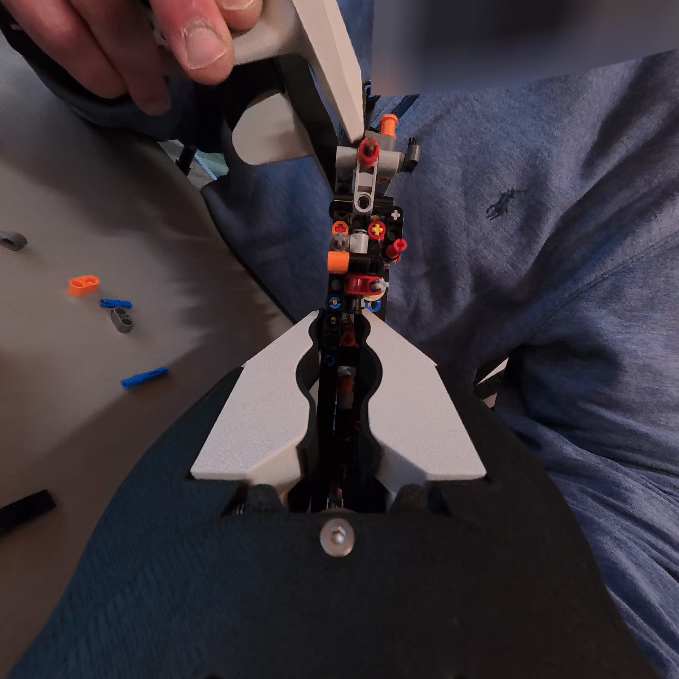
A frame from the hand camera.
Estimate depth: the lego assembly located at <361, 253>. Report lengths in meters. 0.110 meters
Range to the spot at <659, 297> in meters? 0.200 meters
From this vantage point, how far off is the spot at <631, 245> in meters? 0.196 meters
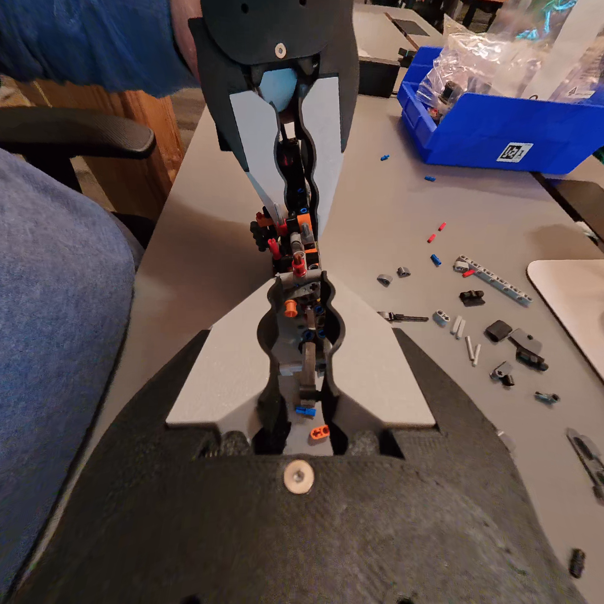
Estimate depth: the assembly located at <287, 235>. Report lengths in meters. 0.177 meters
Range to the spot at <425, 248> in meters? 0.318 meters
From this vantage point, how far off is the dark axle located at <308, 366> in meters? 0.137 meters
